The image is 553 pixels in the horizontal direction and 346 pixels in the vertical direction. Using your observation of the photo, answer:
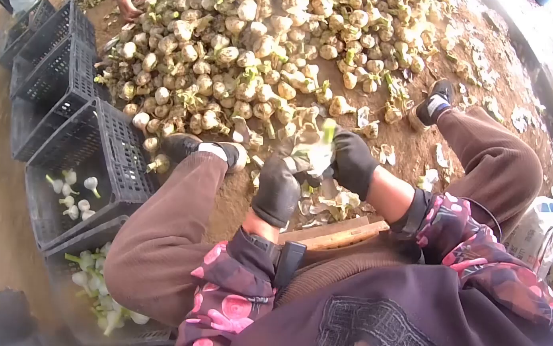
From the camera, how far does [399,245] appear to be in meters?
0.320

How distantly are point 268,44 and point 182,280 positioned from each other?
22.39 inches

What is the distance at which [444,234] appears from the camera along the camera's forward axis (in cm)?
27.9

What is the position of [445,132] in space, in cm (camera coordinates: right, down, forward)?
(44.5, -10.3, 52.7)

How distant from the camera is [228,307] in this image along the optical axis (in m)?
0.295

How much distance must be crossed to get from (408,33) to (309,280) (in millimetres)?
728

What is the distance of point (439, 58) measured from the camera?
0.668 m

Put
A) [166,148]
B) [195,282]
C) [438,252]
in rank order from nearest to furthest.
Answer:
[438,252]
[195,282]
[166,148]

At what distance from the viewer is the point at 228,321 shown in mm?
272

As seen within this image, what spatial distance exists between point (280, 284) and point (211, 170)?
12.30 inches

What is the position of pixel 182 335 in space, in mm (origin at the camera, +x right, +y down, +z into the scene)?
(-125, 217, 256)

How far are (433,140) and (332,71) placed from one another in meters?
0.387

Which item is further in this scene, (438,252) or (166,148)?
(166,148)

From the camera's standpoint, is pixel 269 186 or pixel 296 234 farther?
pixel 296 234

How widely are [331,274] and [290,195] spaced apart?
0.419ft

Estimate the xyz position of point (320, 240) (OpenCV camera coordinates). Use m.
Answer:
(0.093, 0.144, 0.501)

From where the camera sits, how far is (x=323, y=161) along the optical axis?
14.30 inches

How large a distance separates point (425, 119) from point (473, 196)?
0.341 metres

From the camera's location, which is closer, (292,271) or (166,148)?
(292,271)

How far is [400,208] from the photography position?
0.324 metres

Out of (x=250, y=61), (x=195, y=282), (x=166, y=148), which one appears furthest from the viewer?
(x=166, y=148)

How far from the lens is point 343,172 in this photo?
36.9cm

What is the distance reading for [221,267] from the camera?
0.307m
